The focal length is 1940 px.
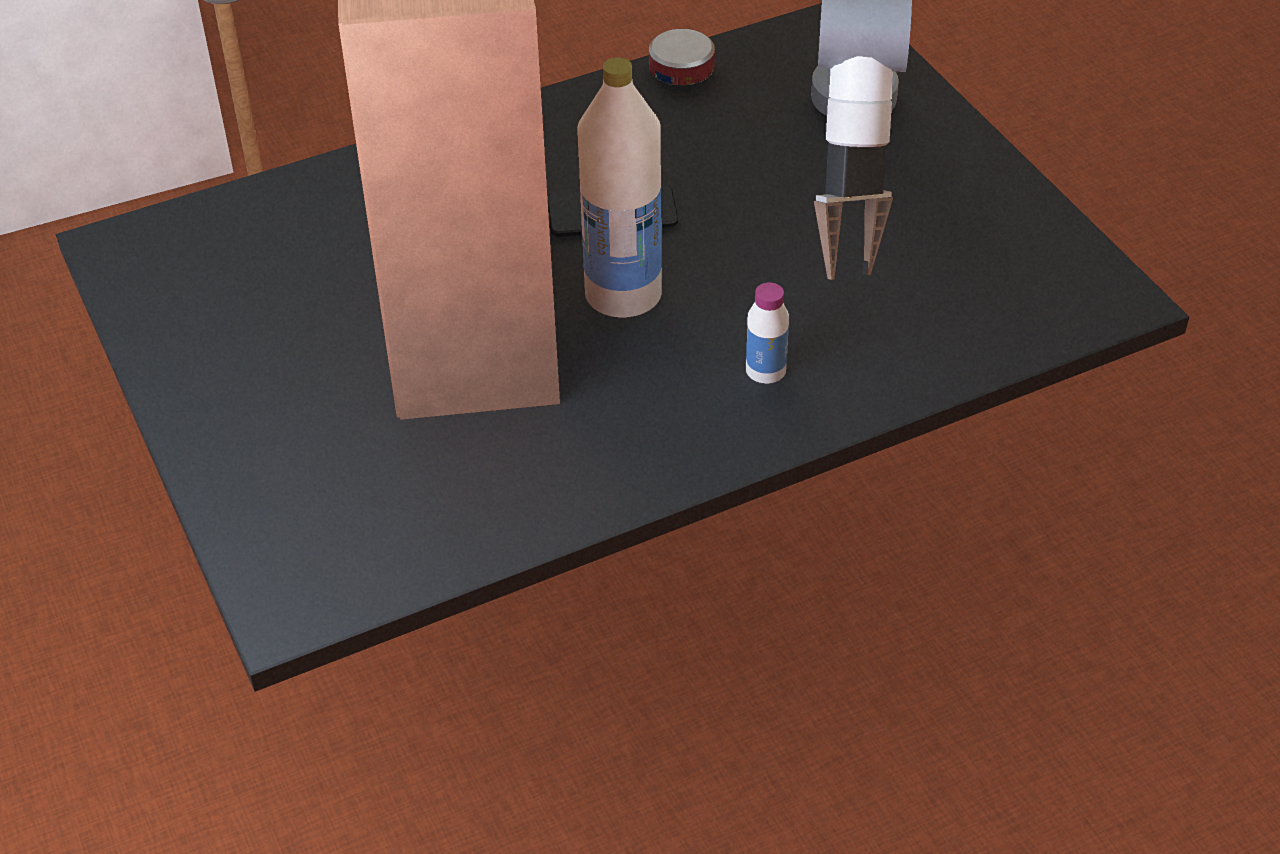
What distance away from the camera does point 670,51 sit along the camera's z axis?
2492 mm

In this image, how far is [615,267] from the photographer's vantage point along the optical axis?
2.143 meters

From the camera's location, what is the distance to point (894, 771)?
2.684 m

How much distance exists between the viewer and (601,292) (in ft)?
7.146

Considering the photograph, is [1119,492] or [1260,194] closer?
[1119,492]

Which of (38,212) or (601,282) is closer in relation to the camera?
(601,282)

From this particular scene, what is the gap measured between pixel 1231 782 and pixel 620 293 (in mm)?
1158

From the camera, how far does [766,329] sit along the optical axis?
81.19 inches

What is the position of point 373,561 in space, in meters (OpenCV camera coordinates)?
(-0.267, 0.135, 1.950)

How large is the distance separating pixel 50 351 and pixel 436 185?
1639 mm

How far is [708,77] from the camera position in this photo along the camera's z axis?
8.238ft

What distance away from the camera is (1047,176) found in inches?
141.08

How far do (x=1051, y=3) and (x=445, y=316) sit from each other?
2.361 m

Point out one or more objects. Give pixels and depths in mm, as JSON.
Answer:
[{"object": "bottle", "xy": [767, 335], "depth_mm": 2068}]

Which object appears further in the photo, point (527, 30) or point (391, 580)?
point (391, 580)

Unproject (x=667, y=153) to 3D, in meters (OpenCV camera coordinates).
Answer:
(0.034, -0.338, 2.402)

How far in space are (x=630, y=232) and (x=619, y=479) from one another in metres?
0.279

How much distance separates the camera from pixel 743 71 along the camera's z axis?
8.264ft
